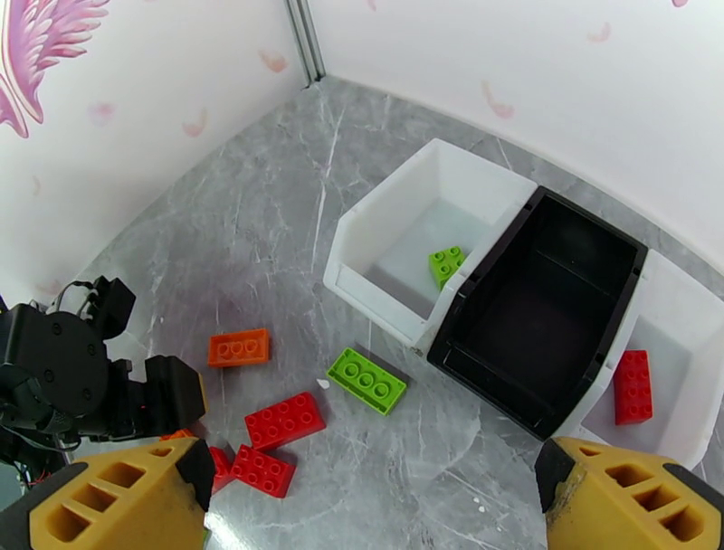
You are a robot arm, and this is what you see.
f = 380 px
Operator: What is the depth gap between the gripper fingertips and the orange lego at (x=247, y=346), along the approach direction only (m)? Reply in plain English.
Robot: The axial distance from the jaws to the orange lego at (x=247, y=346) is 0.222 m.
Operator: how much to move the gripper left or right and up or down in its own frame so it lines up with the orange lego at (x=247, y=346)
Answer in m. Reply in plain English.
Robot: The sideways and vertical offset from the gripper's axis to the orange lego at (x=247, y=346) is 0.121 m left and 0.134 m down.
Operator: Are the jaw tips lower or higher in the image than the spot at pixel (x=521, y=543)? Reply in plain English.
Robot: The jaw tips are higher in the image.
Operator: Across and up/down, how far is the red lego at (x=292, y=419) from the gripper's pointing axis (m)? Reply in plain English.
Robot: The alignment correction needed for the red lego at (x=292, y=419) in the end effector's frame is 0.068 m left and 0.156 m down.
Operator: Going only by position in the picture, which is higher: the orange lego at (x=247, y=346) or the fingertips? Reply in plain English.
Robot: In the picture, the orange lego at (x=247, y=346) appears higher than the fingertips.
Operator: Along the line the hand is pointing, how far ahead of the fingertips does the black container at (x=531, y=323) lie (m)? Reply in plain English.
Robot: The remaining forward travel before the fingers are even with the black container is 0.214 m.
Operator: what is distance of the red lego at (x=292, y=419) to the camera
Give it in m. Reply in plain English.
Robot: The red lego at (x=292, y=419) is at a depth of 0.296 m.
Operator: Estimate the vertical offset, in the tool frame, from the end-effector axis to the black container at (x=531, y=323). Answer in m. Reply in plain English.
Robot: The up/down offset of the black container at (x=531, y=323) from the tool axis, in the tool frame, is 0.102 m down.
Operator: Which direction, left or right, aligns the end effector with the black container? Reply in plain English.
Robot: To bring the tool in line with the black container, nudge it right.
